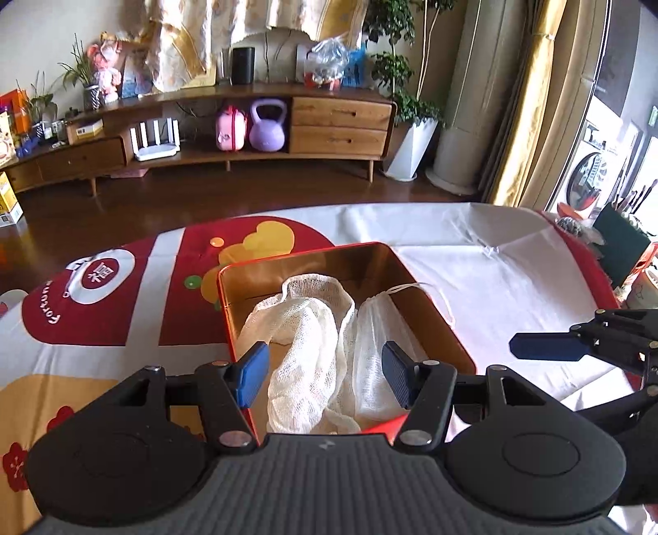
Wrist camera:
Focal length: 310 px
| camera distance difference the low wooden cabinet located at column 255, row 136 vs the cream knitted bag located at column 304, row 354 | 112.6 centimetres |
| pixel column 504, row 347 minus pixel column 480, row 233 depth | -16.6 centimetres |
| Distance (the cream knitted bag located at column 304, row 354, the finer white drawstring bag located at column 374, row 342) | 7.1 centimetres |
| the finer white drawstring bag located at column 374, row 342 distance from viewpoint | 25.9 centimetres |
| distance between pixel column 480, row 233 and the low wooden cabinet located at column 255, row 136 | 120.5 centimetres |
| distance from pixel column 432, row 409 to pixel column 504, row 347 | 30.5 centimetres |
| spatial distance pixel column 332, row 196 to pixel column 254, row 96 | 61.6 centimetres |
